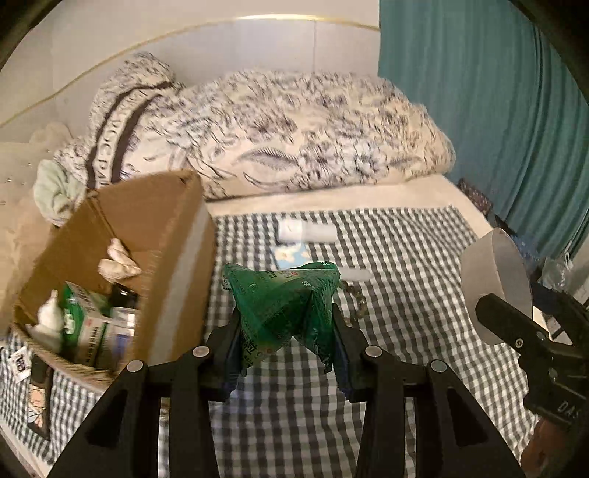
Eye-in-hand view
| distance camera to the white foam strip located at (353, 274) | 12.9 in |
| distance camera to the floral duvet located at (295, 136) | 17.7 in |
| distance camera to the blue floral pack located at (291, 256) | 13.5 in |
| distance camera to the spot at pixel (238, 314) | 4.1 in |
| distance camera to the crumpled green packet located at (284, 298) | 4.0 in |
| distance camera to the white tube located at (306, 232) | 14.2 in |
